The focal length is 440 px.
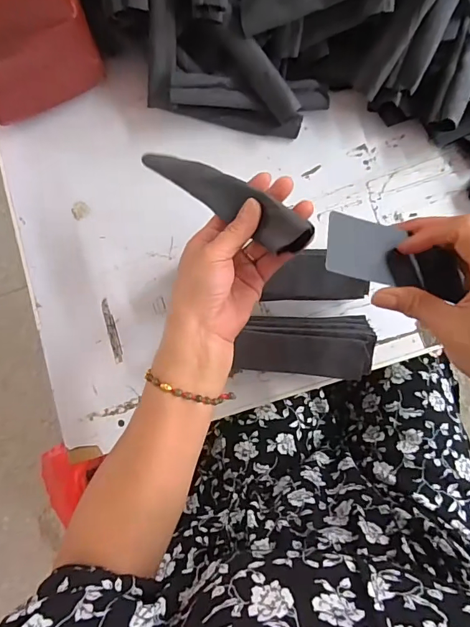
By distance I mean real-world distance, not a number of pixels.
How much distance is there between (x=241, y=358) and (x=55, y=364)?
9.17 inches

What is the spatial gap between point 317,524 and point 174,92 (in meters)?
0.486

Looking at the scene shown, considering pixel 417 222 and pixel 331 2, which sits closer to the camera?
pixel 417 222

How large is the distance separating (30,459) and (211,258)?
4.251 feet

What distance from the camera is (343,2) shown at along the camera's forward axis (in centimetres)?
46.3

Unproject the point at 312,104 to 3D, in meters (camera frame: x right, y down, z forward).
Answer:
(0.092, -0.248, 0.521)

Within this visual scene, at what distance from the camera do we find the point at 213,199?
0.370 meters

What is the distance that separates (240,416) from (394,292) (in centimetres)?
31.1

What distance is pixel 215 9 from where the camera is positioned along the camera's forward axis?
46.1 cm

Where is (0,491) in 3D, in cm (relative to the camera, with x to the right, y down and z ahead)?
(-72.0, 54.5, 131.6)

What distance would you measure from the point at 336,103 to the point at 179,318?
372mm

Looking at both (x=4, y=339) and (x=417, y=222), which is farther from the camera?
(x=4, y=339)

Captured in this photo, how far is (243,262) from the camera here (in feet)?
1.232

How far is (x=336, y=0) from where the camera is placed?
0.450 metres

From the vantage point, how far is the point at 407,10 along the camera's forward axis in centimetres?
44.7

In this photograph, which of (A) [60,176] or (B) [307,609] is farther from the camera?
(A) [60,176]

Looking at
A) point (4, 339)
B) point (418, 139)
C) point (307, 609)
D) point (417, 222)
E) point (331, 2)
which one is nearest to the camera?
point (307, 609)

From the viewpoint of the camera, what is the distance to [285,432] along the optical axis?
560mm

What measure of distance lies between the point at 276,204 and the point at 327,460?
1.091 feet

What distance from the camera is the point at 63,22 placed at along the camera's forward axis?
0.459 m

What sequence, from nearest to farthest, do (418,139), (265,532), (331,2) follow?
(265,532) < (331,2) < (418,139)

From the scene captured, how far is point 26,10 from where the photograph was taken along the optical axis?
1.427ft

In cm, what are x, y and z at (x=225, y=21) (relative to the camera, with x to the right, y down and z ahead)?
(-1.0, -31.9, 47.8)
